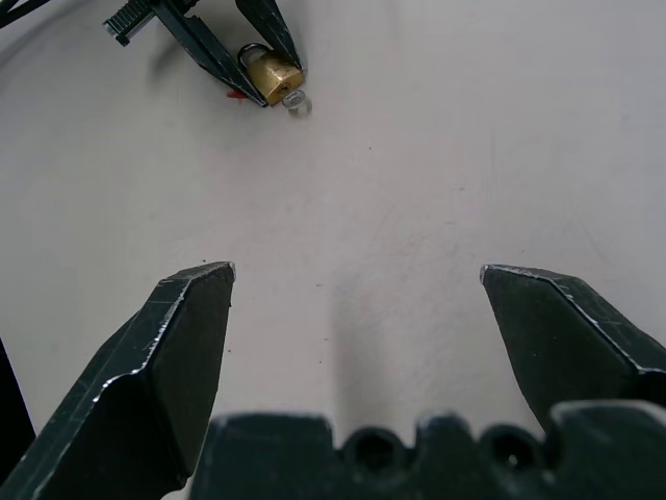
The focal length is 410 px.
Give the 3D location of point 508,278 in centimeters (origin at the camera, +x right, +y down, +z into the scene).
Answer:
(4.0, 0.7, 9.0)

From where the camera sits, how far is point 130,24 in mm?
200

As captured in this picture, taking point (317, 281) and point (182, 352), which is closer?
point (182, 352)

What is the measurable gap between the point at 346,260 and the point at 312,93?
0.091 meters

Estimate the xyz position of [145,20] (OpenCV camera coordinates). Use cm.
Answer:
(-9.2, -11.4, 20.4)

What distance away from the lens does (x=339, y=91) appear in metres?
0.205

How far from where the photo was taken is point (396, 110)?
19.5 centimetres

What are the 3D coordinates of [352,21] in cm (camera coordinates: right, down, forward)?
(1.2, -12.1, 21.7)

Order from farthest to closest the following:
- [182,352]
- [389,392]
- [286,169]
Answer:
1. [286,169]
2. [389,392]
3. [182,352]

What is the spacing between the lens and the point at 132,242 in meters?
0.194

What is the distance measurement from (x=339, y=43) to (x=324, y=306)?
139mm

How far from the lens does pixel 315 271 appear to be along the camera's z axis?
17.4 cm

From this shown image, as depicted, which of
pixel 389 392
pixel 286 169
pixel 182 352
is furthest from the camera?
pixel 286 169

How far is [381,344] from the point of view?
160 millimetres

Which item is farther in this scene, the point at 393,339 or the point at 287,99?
the point at 287,99

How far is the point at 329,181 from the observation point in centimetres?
18.8

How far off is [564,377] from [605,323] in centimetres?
1.2

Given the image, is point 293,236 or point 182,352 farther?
point 293,236

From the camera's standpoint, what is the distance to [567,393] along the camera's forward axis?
0.070 metres

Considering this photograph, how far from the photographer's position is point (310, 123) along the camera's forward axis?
0.659ft

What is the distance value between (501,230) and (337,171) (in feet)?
0.247

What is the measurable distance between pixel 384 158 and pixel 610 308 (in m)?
0.131

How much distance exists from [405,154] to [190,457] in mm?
153
